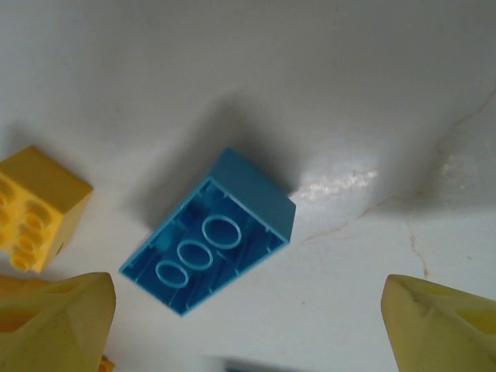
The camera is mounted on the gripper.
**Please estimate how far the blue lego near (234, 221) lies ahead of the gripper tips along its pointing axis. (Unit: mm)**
13

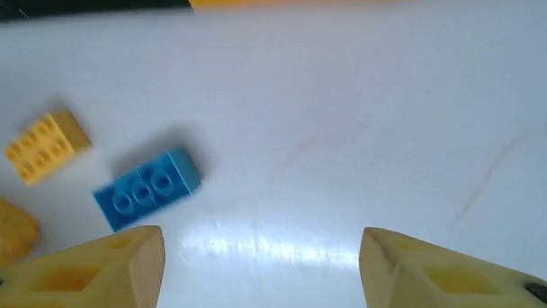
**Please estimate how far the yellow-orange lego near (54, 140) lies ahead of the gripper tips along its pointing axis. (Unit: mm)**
133

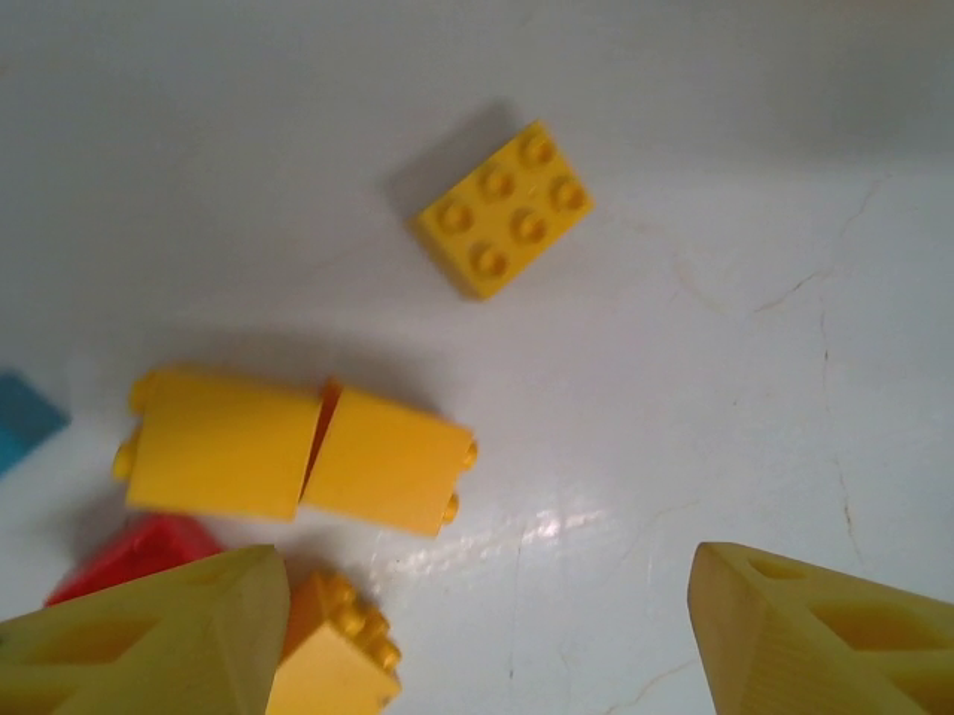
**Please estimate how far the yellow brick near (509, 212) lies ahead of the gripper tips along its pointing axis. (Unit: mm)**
105

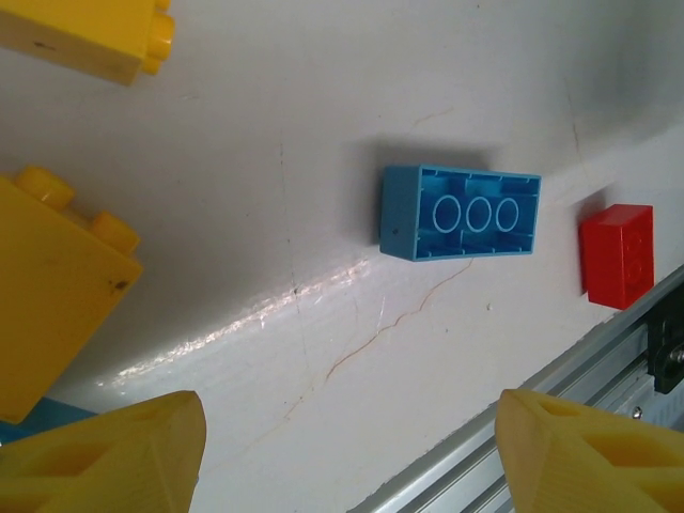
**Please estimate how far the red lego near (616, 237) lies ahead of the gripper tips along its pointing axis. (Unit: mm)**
124

